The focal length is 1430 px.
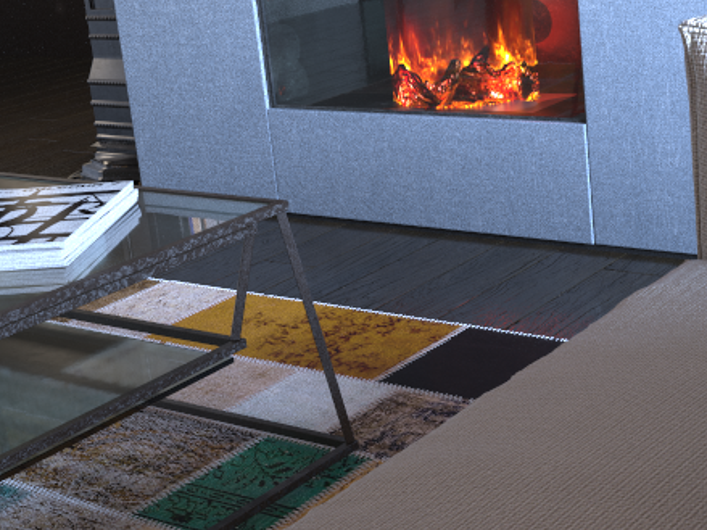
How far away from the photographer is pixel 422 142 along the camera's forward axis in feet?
10.4

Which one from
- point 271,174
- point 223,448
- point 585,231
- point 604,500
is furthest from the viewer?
point 271,174

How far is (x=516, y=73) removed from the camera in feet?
9.80

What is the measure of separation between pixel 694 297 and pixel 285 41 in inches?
78.1

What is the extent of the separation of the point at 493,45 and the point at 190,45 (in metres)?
0.89

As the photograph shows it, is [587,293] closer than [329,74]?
Yes

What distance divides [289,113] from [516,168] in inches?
25.2

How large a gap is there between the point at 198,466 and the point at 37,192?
1.54 ft

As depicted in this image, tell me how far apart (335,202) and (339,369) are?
0.98m

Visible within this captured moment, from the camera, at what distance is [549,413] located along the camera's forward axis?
1.27 metres

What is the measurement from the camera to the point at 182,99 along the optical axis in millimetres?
3616

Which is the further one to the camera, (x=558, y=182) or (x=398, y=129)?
(x=398, y=129)

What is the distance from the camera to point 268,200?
2.02 meters

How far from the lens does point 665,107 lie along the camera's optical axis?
2.77 m

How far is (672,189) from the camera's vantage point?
282 centimetres

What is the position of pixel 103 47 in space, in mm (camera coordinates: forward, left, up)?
(4004, 695, 608)

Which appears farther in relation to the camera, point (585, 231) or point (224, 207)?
point (585, 231)

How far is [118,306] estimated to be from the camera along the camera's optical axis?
2.95 meters

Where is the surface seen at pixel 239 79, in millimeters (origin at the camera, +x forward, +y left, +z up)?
(3474, 277, 451)

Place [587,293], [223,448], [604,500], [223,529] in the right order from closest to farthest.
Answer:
[604,500] < [223,529] < [223,448] < [587,293]

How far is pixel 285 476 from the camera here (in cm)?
209

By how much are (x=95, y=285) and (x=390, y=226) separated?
163 centimetres

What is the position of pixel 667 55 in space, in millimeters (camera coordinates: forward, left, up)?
(2737, -612, 408)
